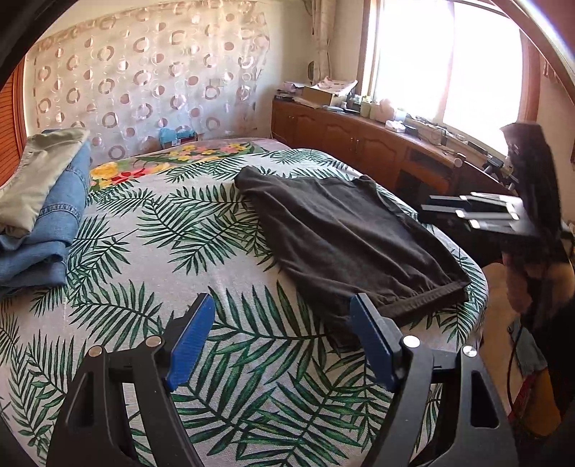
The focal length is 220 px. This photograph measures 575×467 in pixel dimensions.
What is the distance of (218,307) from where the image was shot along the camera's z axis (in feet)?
0.551

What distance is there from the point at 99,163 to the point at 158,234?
194.0 cm

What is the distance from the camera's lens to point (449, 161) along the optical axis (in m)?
0.830

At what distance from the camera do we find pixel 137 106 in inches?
50.09

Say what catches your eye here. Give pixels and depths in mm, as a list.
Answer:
- bed [230,273]: 196 mm
- wooden cabinet [359,140]: 1287 mm

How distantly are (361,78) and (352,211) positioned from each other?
1799 millimetres

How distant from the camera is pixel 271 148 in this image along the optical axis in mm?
1213

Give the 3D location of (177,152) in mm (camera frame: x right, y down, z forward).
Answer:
(-591, -507, 1088)

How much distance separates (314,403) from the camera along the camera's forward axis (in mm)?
117

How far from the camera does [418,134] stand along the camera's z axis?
1167 mm

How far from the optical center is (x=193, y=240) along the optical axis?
0.221 metres

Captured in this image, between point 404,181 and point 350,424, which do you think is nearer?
point 350,424

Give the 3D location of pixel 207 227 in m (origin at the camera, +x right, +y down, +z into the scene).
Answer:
(-0.084, -0.016, 0.241)

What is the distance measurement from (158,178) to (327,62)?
1998 millimetres

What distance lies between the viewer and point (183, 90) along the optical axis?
1.405 m

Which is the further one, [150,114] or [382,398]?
[150,114]

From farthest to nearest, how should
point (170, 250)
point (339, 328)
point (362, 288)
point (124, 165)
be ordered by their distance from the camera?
point (124, 165) > point (170, 250) > point (362, 288) > point (339, 328)

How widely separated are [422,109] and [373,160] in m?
0.642
